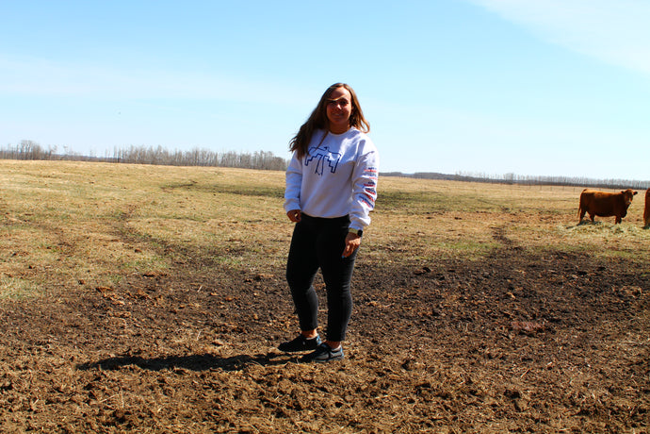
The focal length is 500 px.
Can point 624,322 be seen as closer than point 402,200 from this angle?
Yes

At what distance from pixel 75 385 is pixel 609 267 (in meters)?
8.94

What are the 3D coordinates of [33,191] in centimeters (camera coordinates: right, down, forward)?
(-1039, -92, 1784)

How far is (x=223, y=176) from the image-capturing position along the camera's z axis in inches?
1625

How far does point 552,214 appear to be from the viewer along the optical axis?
22.2 meters

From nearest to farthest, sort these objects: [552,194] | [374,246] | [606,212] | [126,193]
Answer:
[374,246] < [606,212] < [126,193] < [552,194]

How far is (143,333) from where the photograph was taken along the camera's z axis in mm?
4914

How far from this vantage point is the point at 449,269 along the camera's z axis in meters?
8.73

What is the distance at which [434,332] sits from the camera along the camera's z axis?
5.33m

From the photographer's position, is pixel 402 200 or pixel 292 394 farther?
pixel 402 200

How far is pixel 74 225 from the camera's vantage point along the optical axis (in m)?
11.9

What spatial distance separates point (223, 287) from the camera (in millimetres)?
7039

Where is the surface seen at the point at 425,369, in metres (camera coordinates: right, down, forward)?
(0.84, 1.28, 4.21)

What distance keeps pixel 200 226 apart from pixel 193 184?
17975mm

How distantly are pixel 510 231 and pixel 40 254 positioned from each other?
12.4m

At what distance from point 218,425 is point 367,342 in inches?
85.1

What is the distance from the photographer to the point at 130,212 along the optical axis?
49.6ft

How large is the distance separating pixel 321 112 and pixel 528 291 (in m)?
4.86

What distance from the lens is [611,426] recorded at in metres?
3.25

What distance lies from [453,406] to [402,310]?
2645 mm

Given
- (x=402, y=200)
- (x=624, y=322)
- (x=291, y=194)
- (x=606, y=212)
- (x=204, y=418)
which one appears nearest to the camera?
(x=204, y=418)

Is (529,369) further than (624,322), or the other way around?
(624,322)

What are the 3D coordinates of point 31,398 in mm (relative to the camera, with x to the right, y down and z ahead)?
(-1972, 1219, 3365)
